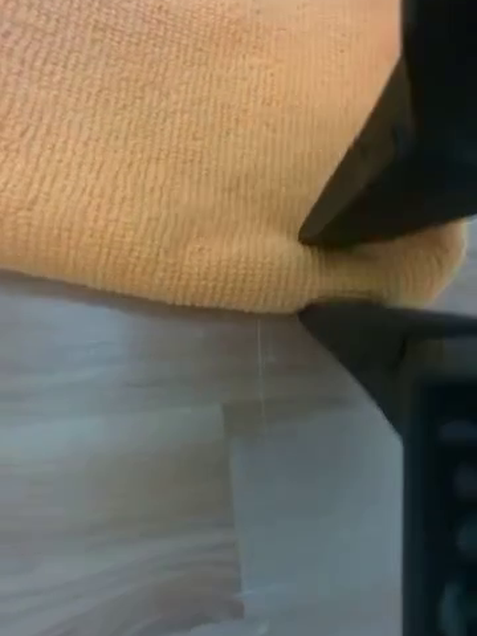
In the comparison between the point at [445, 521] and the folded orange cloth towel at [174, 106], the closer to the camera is the point at [445, 521].
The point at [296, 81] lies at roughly 11.2 cm from the camera.
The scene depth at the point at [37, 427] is 8.5 cm.
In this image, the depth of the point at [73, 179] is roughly 9.5 cm.
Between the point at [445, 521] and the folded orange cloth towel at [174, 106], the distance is 10.2 cm.
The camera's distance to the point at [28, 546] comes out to 7.9 cm.
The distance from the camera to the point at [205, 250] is 9.6 cm.
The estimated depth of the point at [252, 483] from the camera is 9.0 cm.
